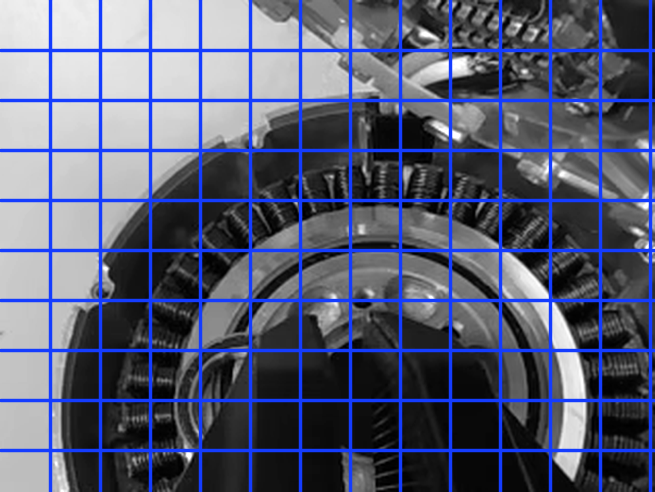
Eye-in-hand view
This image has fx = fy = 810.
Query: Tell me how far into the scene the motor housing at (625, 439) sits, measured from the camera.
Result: 123 mm
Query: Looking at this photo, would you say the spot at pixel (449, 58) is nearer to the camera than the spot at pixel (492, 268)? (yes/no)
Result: Yes
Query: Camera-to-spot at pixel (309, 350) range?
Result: 83 mm
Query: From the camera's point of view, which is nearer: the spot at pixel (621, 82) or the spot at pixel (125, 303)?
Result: The spot at pixel (621, 82)
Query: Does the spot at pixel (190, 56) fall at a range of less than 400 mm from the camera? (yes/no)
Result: Yes
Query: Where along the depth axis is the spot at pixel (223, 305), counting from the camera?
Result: 131 mm
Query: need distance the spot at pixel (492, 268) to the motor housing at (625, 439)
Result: 32 mm
